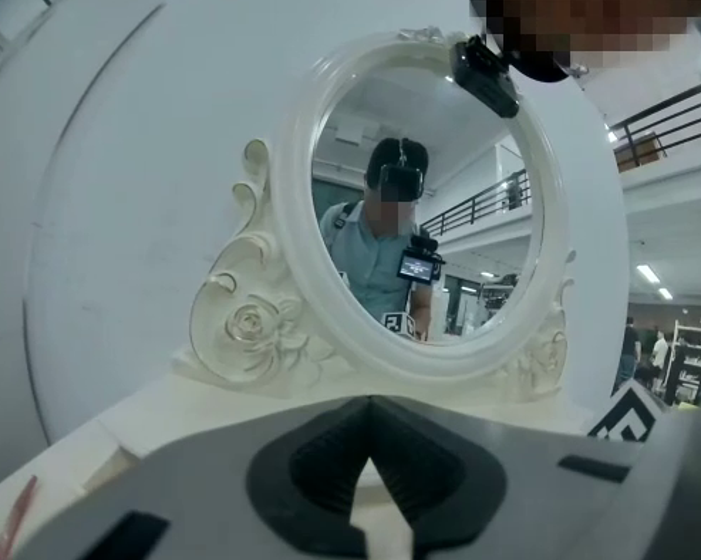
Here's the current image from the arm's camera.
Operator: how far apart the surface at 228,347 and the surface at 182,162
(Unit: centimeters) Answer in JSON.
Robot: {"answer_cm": 31.7}
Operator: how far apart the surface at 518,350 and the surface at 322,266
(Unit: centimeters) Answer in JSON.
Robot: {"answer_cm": 33.4}
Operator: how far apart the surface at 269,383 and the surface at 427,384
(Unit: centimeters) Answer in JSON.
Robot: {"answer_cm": 20.9}
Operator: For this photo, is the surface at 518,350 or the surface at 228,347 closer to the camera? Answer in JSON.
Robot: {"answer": "surface at 228,347"}
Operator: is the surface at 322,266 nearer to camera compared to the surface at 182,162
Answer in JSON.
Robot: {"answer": true}
